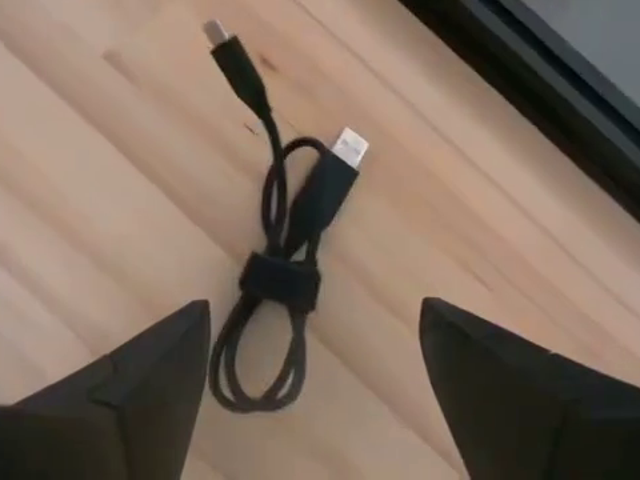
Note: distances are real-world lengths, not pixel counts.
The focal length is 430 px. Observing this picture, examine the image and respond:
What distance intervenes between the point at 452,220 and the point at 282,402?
0.097 metres

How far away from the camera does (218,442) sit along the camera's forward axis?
14.5 cm

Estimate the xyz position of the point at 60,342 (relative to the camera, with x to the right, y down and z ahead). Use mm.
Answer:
(-87, 34, 138)

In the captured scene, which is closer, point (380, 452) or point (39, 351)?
point (39, 351)

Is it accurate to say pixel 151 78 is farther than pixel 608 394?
Yes

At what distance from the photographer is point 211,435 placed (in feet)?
0.475

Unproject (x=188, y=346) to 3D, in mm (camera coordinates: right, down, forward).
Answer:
(-26, 21, 83)

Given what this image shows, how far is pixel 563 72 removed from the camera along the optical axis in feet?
0.627

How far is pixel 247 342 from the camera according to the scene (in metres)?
0.153

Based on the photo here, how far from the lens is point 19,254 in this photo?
0.456 feet

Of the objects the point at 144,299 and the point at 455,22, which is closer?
the point at 144,299

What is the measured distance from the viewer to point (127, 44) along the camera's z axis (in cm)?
16.1

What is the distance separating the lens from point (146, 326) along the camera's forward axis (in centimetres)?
14.5

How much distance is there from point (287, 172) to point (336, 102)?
0.037 m

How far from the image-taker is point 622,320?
192 mm

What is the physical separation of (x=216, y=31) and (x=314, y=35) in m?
0.041

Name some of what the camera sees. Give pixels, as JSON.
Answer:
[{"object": "black cable", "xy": [282, 288]}]

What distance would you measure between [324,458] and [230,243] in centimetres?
8.3
